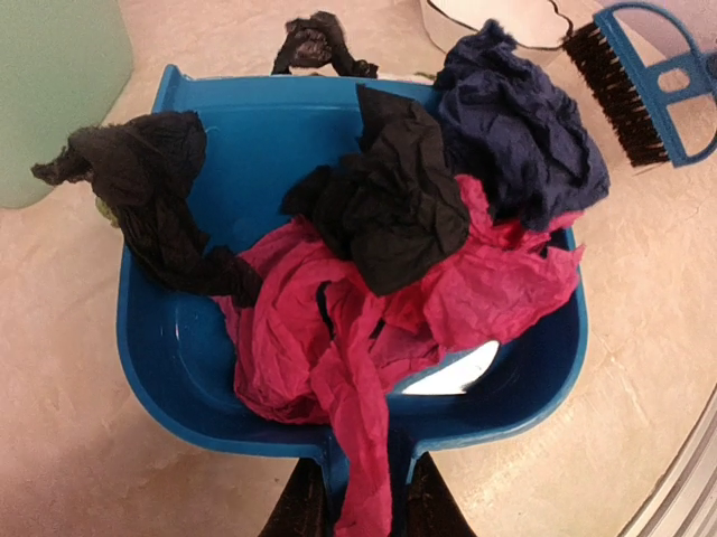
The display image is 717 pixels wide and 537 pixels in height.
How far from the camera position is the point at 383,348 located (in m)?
0.094

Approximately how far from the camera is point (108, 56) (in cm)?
22.5

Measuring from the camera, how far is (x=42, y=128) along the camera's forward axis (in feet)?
0.608

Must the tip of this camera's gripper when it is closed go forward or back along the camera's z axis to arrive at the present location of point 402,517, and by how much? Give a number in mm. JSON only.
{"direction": "back", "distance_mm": 23}

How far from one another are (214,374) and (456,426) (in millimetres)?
67

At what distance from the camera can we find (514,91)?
0.293 feet

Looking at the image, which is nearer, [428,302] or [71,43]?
[428,302]

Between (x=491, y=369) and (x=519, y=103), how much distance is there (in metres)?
0.074

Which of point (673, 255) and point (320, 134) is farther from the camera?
point (673, 255)

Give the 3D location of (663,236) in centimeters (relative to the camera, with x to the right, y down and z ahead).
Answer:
(23.2, -2.5, 24.0)

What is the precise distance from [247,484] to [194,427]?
11.2cm

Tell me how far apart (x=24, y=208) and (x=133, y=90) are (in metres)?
0.130

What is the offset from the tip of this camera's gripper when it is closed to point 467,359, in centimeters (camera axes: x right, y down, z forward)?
(3.0, -2.5, 1.4)

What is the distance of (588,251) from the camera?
0.751 ft

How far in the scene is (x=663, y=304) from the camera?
0.217 meters

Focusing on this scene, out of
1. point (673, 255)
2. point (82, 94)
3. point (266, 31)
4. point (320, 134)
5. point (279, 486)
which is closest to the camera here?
point (320, 134)

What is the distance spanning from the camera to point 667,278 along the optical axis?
0.226 m

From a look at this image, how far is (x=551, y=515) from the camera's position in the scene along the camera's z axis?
0.540 ft

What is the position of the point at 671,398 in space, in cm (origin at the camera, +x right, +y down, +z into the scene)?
(20.2, 8.4, 19.1)

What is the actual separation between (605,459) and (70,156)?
26.9 centimetres

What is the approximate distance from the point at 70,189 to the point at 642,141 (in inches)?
15.17

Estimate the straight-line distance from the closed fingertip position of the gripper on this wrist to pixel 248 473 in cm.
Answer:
10.4

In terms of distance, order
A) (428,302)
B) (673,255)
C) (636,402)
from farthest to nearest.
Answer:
1. (673,255)
2. (636,402)
3. (428,302)

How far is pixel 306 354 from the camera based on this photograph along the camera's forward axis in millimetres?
89

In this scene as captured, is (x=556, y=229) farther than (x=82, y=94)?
No

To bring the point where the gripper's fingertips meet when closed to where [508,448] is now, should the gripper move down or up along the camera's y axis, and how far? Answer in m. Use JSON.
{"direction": "down", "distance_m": 0.041}

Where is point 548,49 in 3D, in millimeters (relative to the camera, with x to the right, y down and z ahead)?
(145, -169, 248)
